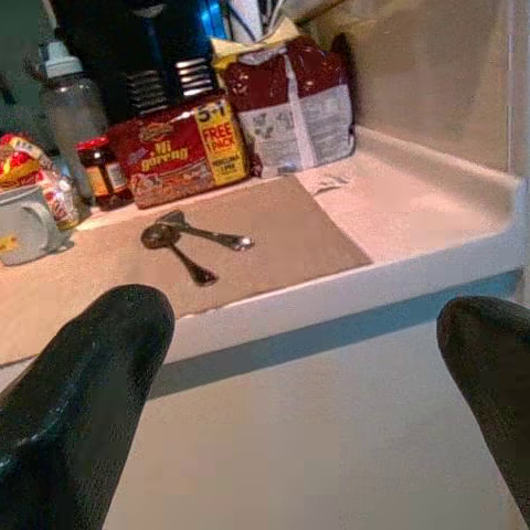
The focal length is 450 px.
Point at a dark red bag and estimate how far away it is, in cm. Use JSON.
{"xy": [292, 104], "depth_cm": 61.2}
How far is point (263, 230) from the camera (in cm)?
46.3
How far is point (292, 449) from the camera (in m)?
0.41
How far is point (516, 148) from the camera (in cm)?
32.4
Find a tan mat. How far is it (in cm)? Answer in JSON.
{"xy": [285, 243], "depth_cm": 41.8}
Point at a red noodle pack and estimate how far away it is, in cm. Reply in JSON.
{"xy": [173, 148], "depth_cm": 63.7}
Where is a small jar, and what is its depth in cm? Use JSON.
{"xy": [96, 172], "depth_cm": 69.3}
